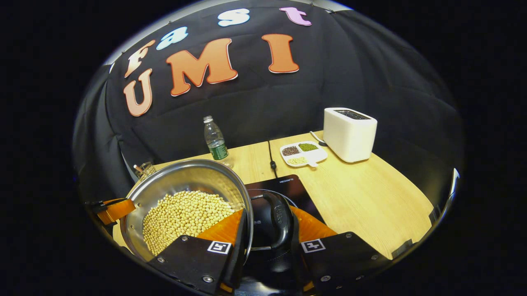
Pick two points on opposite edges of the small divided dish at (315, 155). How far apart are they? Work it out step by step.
Actual span ≈ 16.9 cm
Opposite edges: (280, 154), (327, 154)
Apparent span = 327 - 280 = 47 px
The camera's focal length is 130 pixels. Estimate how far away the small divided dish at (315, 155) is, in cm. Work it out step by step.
Distance = focal length × actual span / apparent span = 130 × 16.9 / 47 = 46.7 cm
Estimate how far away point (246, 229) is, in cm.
10.4
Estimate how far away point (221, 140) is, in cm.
43.3
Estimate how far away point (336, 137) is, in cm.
39.0
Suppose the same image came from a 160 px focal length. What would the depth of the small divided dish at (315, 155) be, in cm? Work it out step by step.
Distance = focal length × actual span / apparent span = 160 × 16.9 / 47 = 57.5 cm
